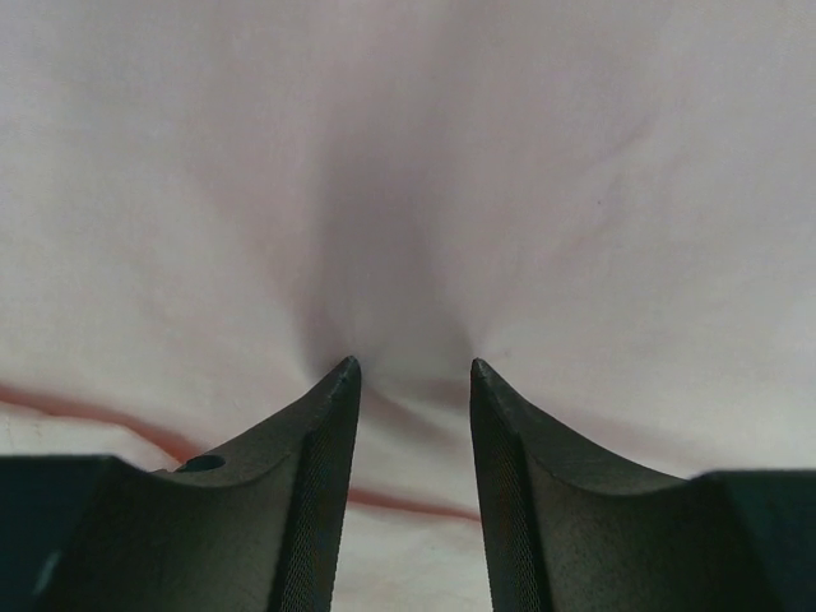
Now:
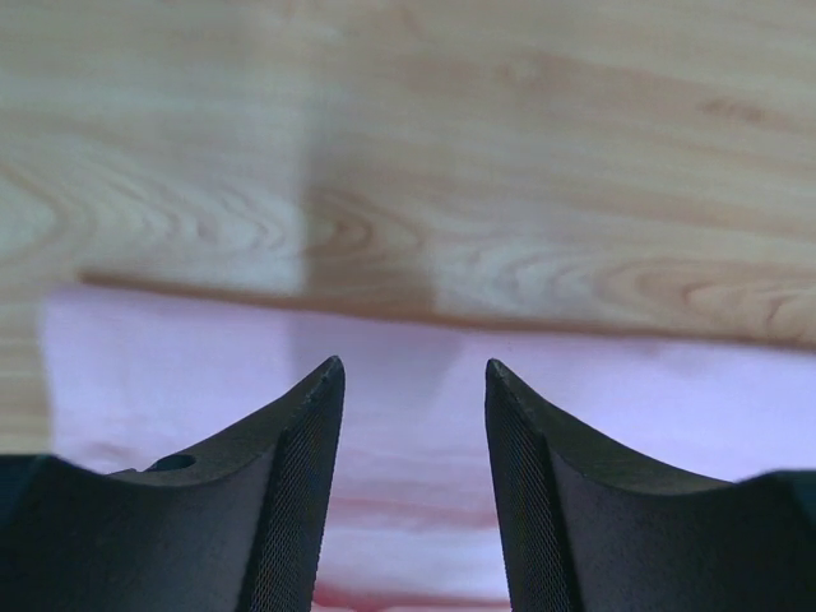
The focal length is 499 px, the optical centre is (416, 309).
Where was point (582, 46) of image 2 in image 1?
out of view
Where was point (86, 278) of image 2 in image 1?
out of view
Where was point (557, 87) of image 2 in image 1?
out of view
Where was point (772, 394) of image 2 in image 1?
out of view
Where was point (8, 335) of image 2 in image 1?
out of view
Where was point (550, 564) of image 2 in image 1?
on the gripper
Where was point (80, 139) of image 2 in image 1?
out of view
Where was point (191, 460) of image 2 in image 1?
on the gripper
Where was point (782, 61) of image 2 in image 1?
out of view
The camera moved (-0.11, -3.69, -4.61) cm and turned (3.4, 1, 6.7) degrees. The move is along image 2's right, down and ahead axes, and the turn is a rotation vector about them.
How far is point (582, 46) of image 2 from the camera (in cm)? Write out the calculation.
In image 1: out of view, so can't triangulate
Estimated depth ≈ 16.8 cm
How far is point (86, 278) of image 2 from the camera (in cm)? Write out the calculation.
In image 1: out of view, so can't triangulate
Estimated depth ≈ 16.6 cm
